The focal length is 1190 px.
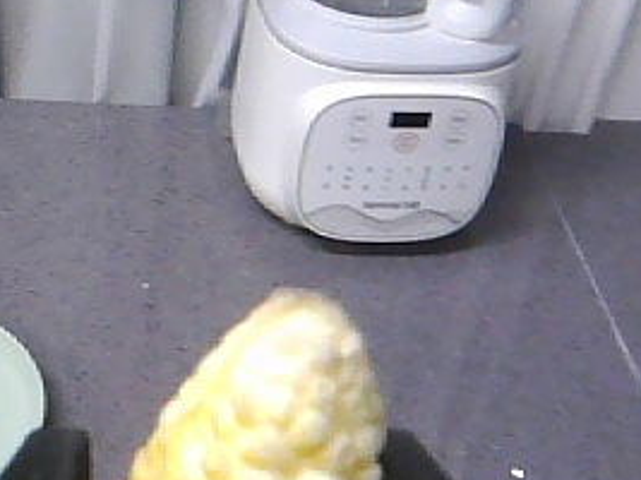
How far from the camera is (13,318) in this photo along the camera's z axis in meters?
0.76

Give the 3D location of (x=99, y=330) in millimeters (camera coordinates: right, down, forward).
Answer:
(-144, 60, 768)

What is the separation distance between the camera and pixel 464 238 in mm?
905

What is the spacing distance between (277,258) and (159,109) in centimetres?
21.3

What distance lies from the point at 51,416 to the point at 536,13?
0.53 metres

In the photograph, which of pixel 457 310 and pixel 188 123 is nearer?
pixel 457 310

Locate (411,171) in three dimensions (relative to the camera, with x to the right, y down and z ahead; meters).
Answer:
(0.064, -0.048, 0.837)

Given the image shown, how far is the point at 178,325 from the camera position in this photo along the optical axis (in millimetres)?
786

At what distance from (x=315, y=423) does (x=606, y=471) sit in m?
0.67

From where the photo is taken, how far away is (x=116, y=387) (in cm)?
73.0

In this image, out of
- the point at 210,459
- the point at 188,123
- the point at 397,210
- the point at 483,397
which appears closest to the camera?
the point at 210,459

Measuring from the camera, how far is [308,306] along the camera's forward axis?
0.11m

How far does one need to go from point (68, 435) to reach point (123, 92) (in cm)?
89.7

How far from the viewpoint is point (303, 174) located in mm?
825

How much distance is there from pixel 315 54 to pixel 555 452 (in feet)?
0.98

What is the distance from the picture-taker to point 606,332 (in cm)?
84.0

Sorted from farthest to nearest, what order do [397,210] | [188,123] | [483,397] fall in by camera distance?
1. [188,123]
2. [397,210]
3. [483,397]

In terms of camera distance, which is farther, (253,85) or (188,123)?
(188,123)

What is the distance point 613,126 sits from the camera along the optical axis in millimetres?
1059

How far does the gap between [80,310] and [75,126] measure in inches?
9.04

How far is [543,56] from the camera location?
1015mm

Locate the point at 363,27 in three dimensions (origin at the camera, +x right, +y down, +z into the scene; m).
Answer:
(0.030, -0.143, 0.800)

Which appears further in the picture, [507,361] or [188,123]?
[188,123]
